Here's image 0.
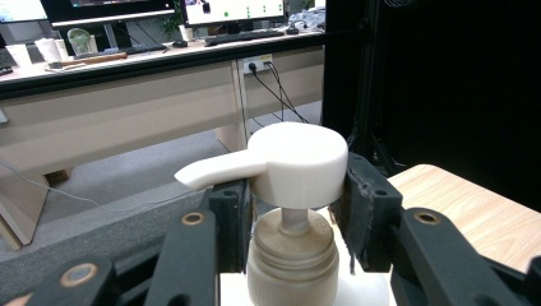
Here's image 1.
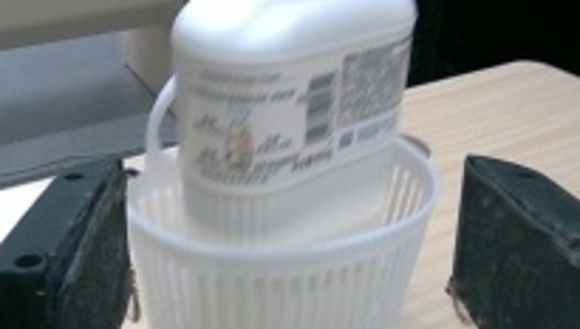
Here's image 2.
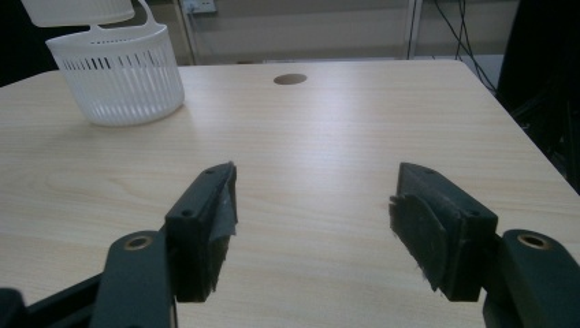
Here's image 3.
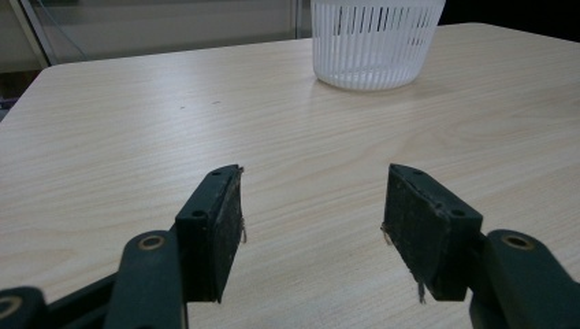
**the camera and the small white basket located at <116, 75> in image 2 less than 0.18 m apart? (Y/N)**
N

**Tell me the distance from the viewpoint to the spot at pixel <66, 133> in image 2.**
0.35 m or so.

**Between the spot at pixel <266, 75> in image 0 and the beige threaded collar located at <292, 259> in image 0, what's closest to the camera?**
Should be the beige threaded collar located at <292, 259> in image 0.

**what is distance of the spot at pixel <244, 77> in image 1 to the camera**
0.20 m from the camera.

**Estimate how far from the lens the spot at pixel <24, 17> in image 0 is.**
It's 3.22 m away.

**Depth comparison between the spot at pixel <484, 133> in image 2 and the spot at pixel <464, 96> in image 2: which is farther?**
The spot at pixel <464, 96> in image 2 is further.

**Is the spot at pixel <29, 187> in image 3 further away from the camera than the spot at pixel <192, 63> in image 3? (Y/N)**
N

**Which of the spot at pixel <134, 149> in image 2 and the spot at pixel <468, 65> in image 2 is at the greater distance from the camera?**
The spot at pixel <468, 65> in image 2 sits farther back.

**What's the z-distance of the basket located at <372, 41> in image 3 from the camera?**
It's about 0.28 m away.

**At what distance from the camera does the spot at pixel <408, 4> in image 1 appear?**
Maybe 0.23 m.

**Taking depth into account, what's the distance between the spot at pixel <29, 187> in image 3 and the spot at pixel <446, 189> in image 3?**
Looks like 0.24 m.

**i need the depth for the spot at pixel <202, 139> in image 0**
Estimated at 2.24 m.

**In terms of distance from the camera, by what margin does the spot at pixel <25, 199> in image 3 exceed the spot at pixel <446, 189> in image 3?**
The gap is 0.10 m.

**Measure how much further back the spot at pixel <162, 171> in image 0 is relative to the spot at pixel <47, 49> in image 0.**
Just about 0.58 m.

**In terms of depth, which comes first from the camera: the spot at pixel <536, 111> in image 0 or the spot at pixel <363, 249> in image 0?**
Looks like the spot at pixel <363, 249> in image 0.

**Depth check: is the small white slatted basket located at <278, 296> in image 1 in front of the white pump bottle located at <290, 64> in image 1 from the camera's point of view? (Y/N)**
N

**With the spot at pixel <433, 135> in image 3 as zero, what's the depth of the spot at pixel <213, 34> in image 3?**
Something like 1.27 m.

